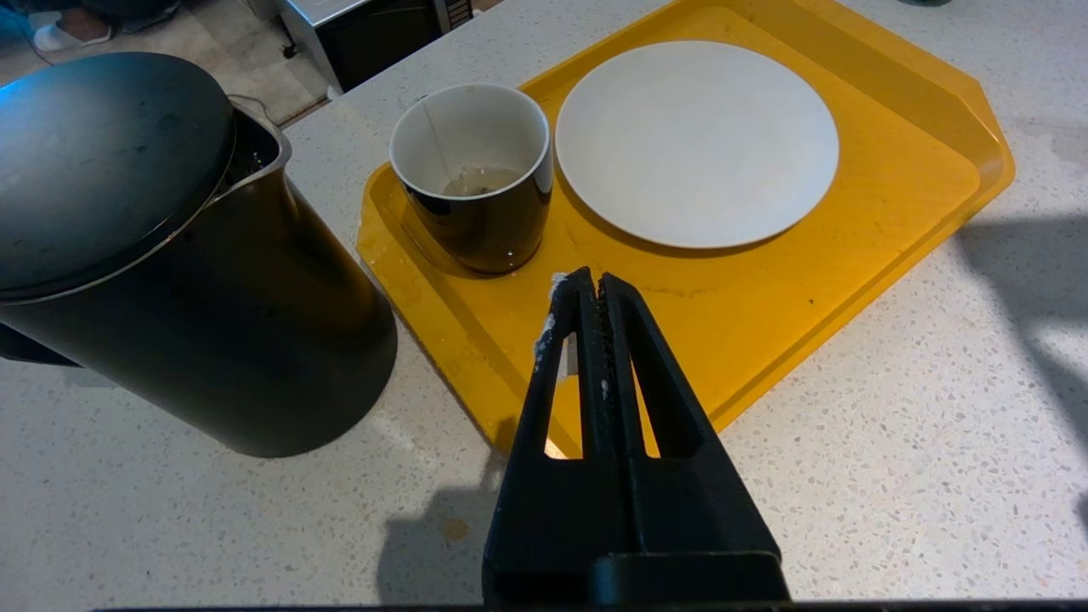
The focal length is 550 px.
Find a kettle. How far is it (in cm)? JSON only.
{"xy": [187, 287], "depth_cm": 20.5}
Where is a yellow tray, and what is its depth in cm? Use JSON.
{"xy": [750, 303], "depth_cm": 35.7}
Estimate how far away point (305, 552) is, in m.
0.294
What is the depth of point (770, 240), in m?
0.379
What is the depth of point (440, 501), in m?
0.304
